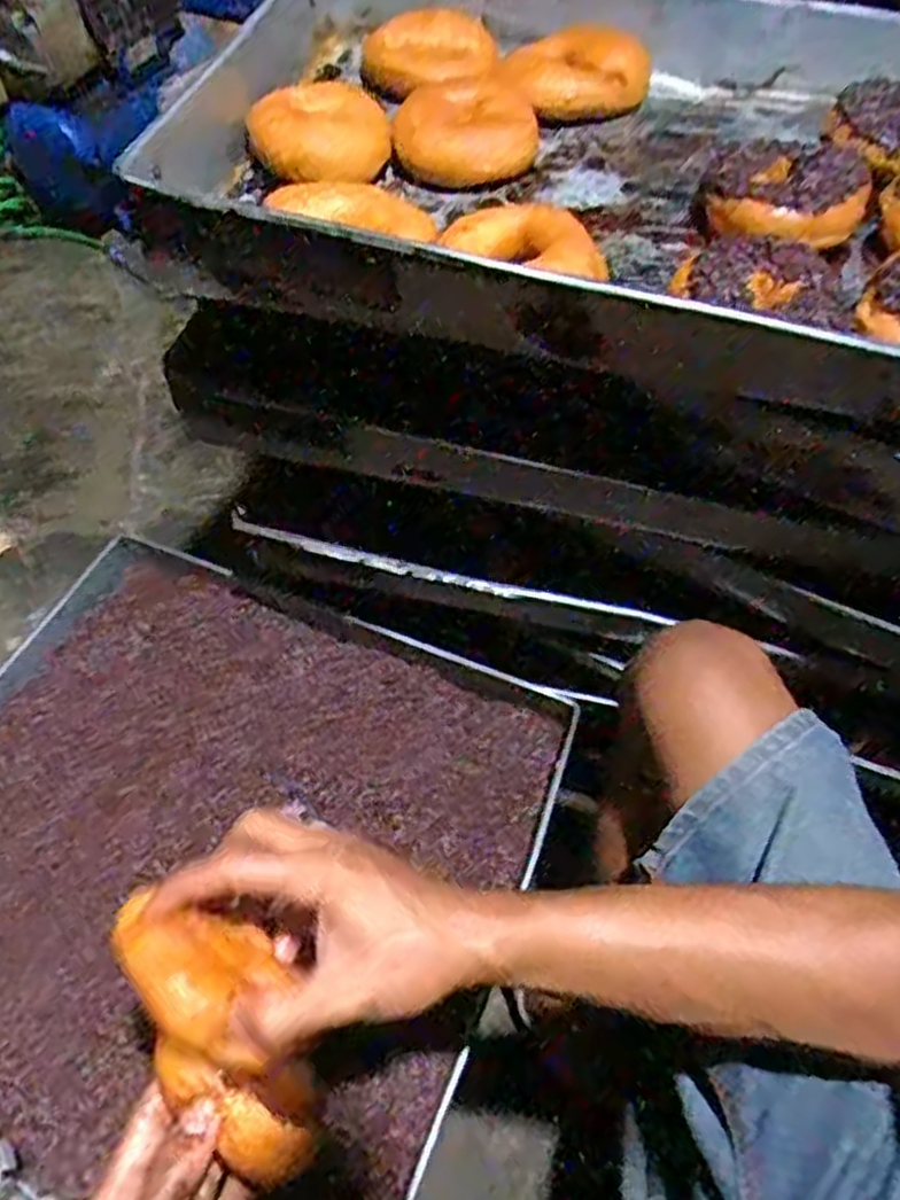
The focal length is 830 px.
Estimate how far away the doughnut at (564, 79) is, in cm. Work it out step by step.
Opposite edges: (498, 75), (650, 62)
Physical size ≈ 11.1 cm
Size in the image = sqrt((650 - 498)^2 + (75 - 62)^2) = 153 px
Distance = focal length * physical size / size in the image = 830 * 11.1 / 153 = 60.2 cm
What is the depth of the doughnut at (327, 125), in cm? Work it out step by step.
Opposite edges: (246, 131), (389, 131)
Physical size ≈ 9.4 cm
Size in the image = 389 - 246 = 143 px
Distance = focal length * physical size / size in the image = 830 * 9.4 / 143 = 54.6 cm
